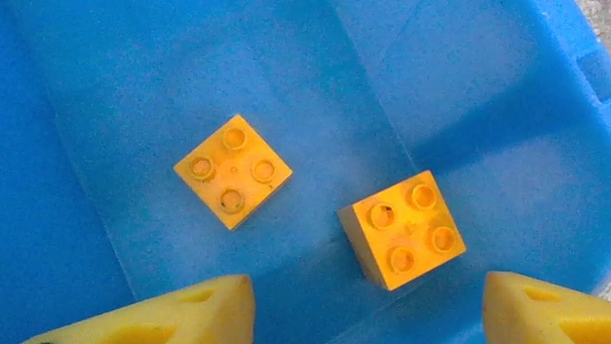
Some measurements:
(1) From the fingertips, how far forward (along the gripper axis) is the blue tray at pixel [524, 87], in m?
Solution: In the pointing direction, the distance still to close between the jaws and the blue tray at pixel [524, 87] is 0.040 m.
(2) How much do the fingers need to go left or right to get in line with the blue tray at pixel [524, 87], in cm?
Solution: The lateral offset of the blue tray at pixel [524, 87] from the gripper fingertips is 4.1 cm right.
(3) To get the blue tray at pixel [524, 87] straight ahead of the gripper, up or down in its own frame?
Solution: To aim directly at the blue tray at pixel [524, 87], the end effector must shift, in its own frame, up.
